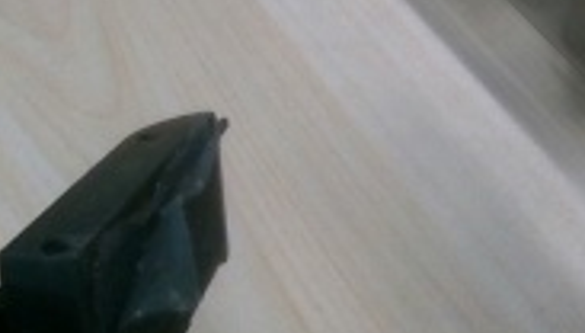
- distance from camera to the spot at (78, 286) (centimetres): 6.8
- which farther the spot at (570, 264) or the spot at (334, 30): spot at (334, 30)
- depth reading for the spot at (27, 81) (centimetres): 19.4
